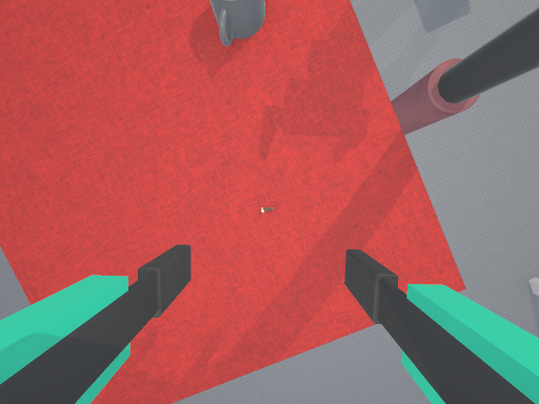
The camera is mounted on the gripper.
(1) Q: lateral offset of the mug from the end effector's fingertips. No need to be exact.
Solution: Should be 5 cm left.
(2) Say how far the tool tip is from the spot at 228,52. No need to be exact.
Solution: 41 cm away.
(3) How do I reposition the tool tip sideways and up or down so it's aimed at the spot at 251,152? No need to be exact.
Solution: It needs 3 cm left and 12 cm up.
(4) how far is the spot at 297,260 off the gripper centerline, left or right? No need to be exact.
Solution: Looks like 5 cm right.
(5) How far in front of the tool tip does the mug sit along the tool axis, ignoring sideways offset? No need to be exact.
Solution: I'd say 22 cm.
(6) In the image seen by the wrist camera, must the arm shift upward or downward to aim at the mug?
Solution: Camera frame says up.
